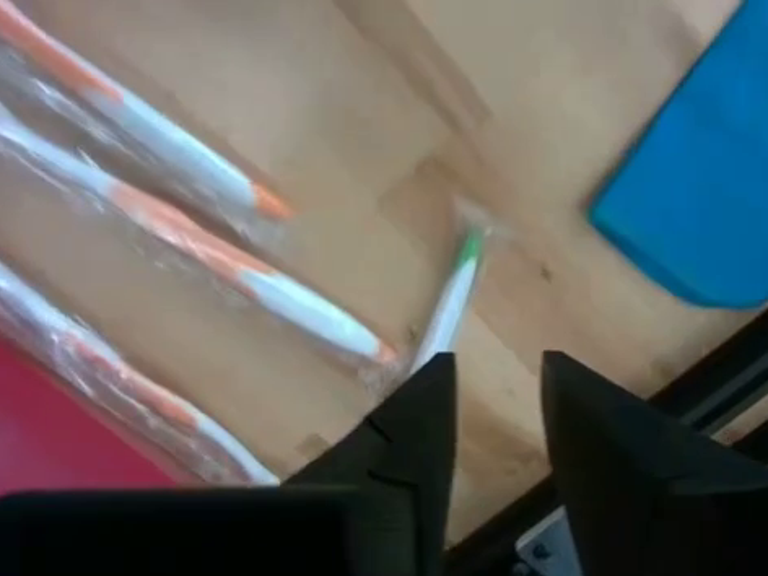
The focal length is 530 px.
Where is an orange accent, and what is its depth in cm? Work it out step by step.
Position in the image: (163, 220)
Opposite edges: (115, 192), (241, 269)
Apparent span = sqrt((241 - 115)**2 + (269 - 192)**2) = 148 px
Real span ~ 4.9 cm
Distance from the camera = focal length * real span / apparent span = 530 * 4.9 / 148 = 17.5 cm
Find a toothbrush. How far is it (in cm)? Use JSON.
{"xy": [287, 298], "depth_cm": 20.1}
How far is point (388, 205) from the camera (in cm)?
19.8
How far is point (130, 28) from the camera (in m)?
0.168
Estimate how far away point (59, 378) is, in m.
0.205
